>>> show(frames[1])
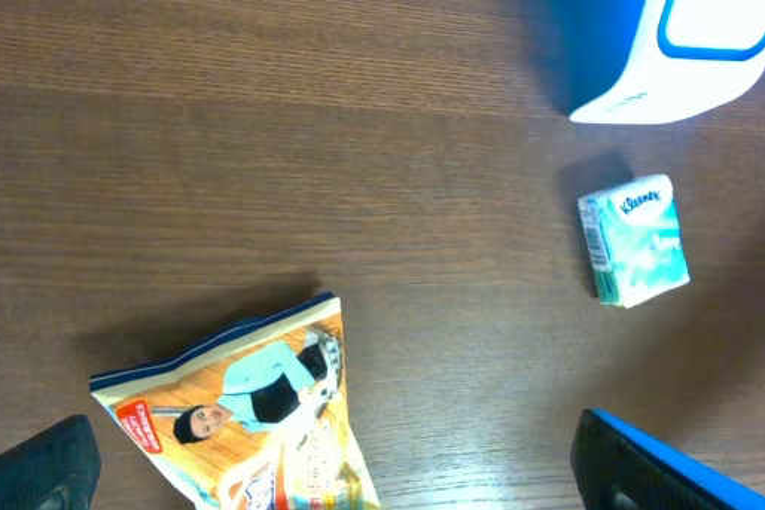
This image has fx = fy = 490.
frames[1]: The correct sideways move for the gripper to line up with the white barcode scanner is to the right.
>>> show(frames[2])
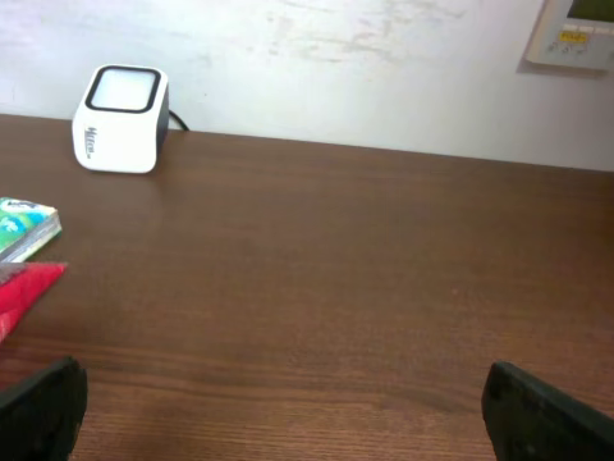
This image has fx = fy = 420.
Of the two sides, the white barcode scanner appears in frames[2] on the left.
